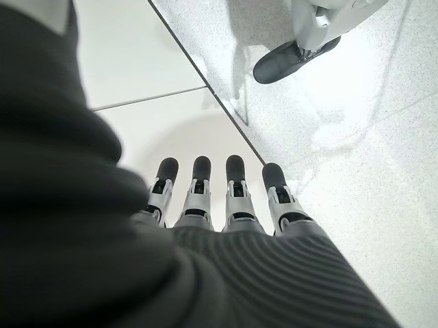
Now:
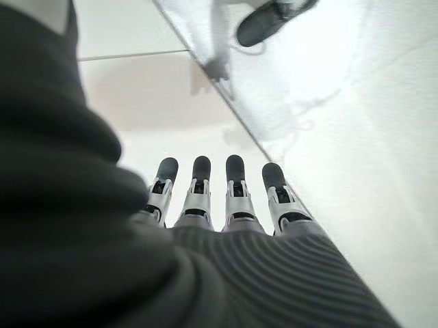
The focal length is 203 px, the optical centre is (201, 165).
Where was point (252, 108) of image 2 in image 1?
[269, 142]
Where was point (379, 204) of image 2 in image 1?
[404, 248]
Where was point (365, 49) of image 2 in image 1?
[386, 90]
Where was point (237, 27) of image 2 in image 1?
[254, 65]
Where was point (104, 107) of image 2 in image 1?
[127, 151]
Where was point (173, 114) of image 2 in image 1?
[193, 153]
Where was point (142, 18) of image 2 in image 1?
[166, 58]
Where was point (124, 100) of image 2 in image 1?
[147, 141]
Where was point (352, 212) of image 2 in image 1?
[375, 256]
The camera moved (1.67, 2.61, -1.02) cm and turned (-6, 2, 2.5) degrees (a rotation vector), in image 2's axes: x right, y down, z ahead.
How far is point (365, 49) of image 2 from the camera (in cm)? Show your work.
In image 1: (386, 90)
Lens distortion: small
With the camera's turn undone = (386, 90) rotated by (6, -2, -2.5) degrees = (378, 59)
Disparity in x = 378 − 365 = 13 px
Pixels from centre = 378 − 201 = 177 px
Depth = (focal length × move right − pixels from centre × move ahead) / disparity = (203 × 1.67 − 177 × (-1.02)) / 13 = (339.01 − (-180.54)) / 13 = 519.55 / 13 = 40.0 cm
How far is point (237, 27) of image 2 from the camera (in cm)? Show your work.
In image 1: (254, 65)
Lens distortion: small
With the camera's turn undone = (254, 65) rotated by (6, -2, -2.5) degrees = (244, 36)
Disparity in y = 36 − 27 = 9 px, too small to triangulate
Depth ≈ 44.2 cm
